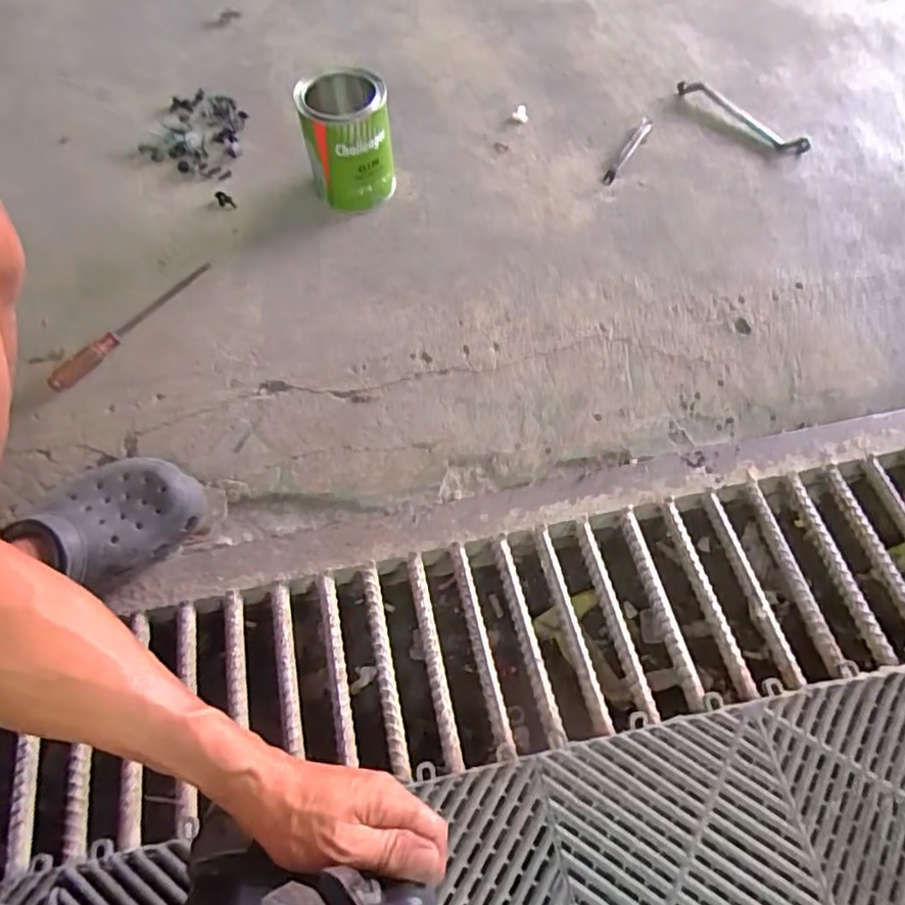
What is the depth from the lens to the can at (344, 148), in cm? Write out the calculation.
Opposite edges: (333, 70), (370, 209)
Physical size across the line of sight: about 19.0 cm
Apparent size = sqrt((370 - 333)^2 + (209 - 70)^2) = 144 px
Focal length: about 610 px
Depth = focal length * physical size / apparent size = 610 * 19.0 / 144 = 80.5 cm
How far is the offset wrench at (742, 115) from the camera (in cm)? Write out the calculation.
Opposite edges: (677, 83), (807, 151)
Physical size across the line of sight: about 20.9 cm
Apparent size = sqrt((807 - 677)^2 + (151 - 83)^2) = 147 px
Depth = focal length * physical size / apparent size = 610 * 20.9 / 147 = 86.7 cm
